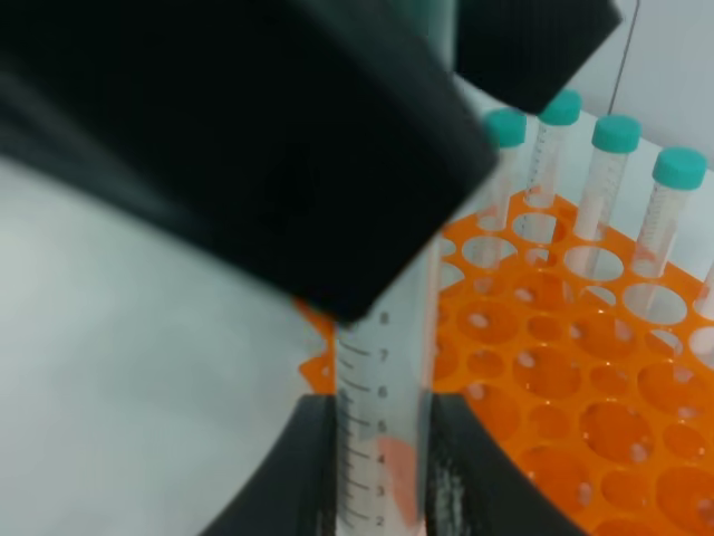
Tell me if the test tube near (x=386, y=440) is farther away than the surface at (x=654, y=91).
no
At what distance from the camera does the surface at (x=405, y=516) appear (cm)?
The surface at (x=405, y=516) lies at roughly 12.1 cm from the camera.
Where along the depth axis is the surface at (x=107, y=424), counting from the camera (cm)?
The camera is separated from the surface at (x=107, y=424) by 10.3 cm.
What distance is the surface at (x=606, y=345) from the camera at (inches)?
In this image, the depth of the surface at (x=606, y=345) is roughly 12.6 in.
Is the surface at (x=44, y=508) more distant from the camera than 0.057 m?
yes
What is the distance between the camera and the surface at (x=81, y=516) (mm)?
The surface at (x=81, y=516) appears at a camera distance of 94 mm.
